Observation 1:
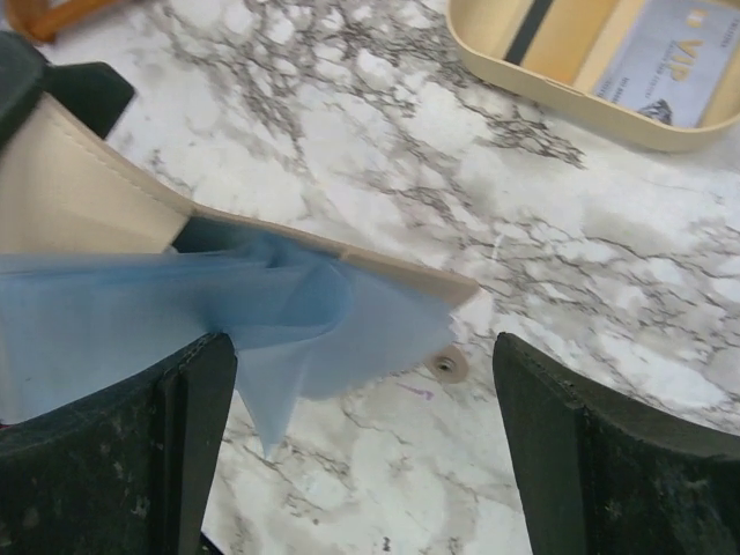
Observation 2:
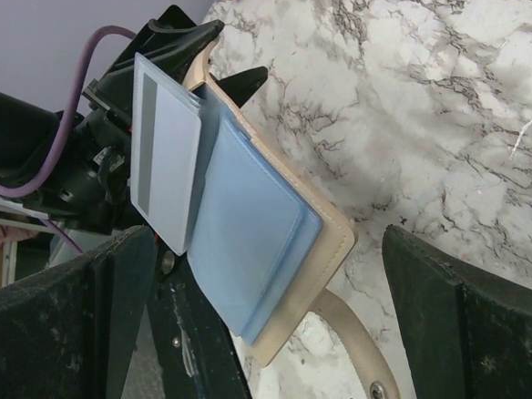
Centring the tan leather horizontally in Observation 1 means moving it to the right.
